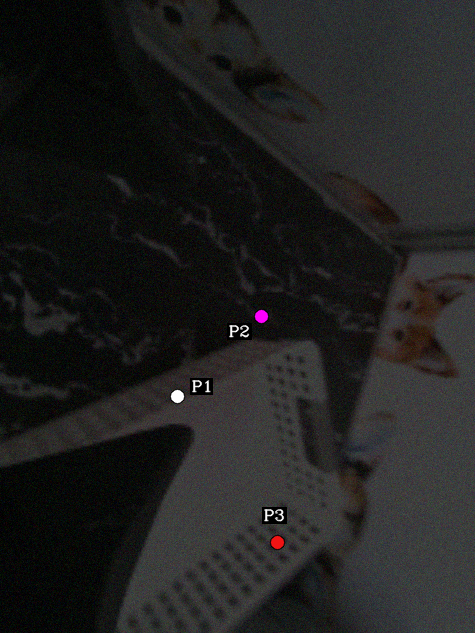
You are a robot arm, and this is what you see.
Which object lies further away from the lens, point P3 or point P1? Point P3.
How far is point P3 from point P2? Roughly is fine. 9 inches.
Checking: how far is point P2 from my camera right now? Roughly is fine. 16 inches.
